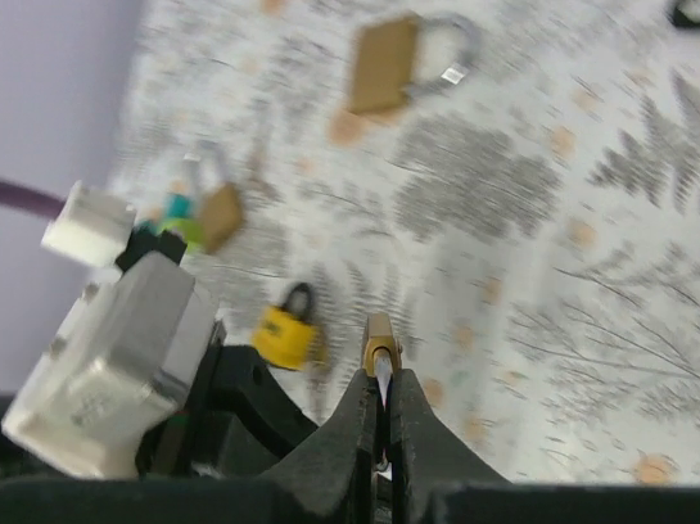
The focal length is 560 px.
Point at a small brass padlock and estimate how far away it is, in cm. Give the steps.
Position in the image: (384, 89)
Opposite edges: (352, 76), (479, 39)
Apparent size = sqrt((479 - 352)**2 + (76 - 39)**2) = 132 px
Real size ~ 9.8 cm
Distance from the camera = focal length * real size / apparent size = 560 * 9.8 / 132 = 41.6 cm
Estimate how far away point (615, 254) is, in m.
0.301
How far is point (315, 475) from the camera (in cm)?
7.9
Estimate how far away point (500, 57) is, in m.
0.360
